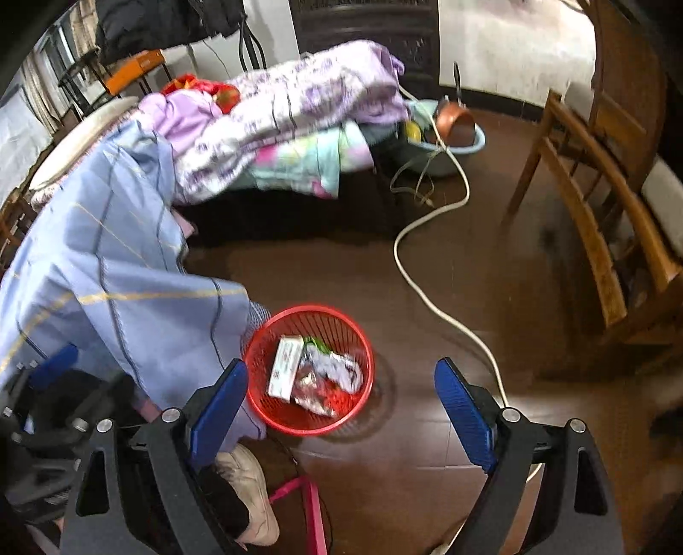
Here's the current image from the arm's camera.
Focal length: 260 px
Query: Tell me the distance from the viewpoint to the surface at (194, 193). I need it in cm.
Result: 51.5 cm
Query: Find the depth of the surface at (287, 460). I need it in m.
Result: 0.471 m
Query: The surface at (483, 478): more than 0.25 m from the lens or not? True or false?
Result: true
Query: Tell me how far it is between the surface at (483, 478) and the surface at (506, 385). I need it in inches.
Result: 8.5 in
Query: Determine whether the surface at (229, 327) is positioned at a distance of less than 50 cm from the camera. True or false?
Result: true
